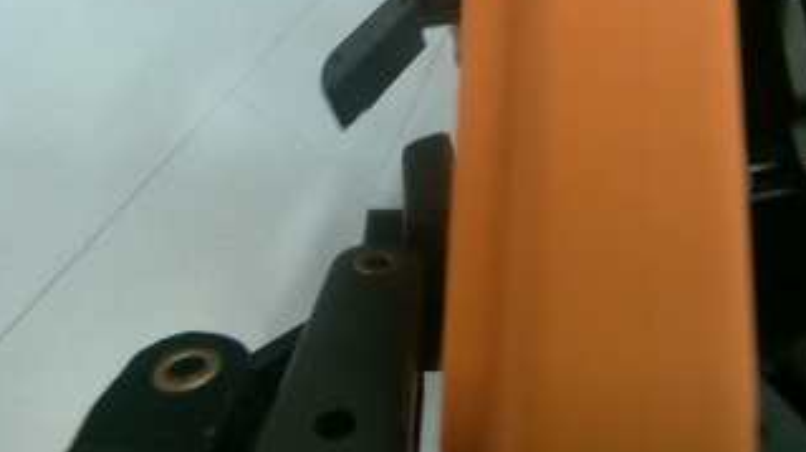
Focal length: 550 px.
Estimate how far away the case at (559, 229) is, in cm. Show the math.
True size ≈ 2.9 cm
Endpoints: (451, 229), (749, 229)
Apparent size = 749 − 451 = 298 px
Distance from the camera = focal length × true size / apparent size = 550 × 2.9 / 298 = 5.4 cm
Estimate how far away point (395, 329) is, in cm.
7.0
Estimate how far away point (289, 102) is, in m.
0.312
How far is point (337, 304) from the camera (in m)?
0.075
